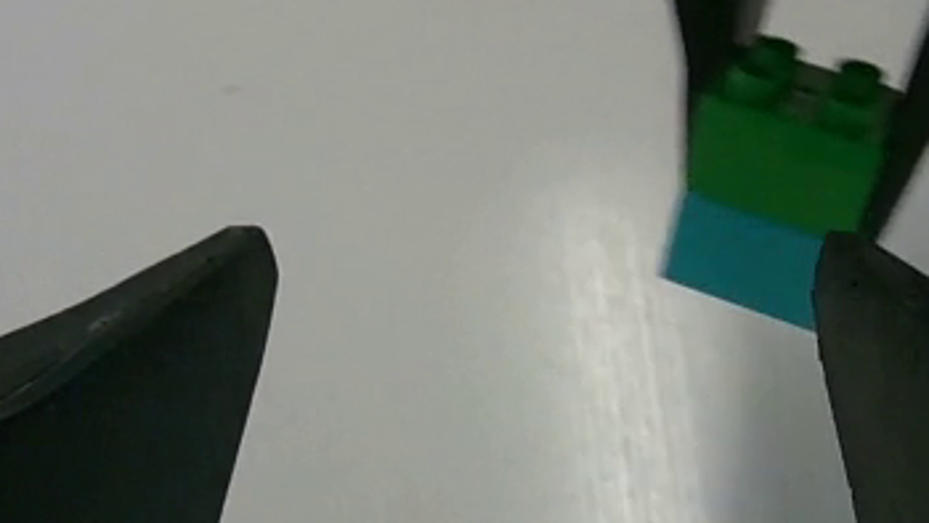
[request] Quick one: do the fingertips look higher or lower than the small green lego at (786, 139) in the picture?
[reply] lower
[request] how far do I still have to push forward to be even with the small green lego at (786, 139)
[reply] ~3.5 centimetres
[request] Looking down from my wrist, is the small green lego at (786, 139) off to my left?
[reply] no
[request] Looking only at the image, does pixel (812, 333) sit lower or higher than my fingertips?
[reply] lower
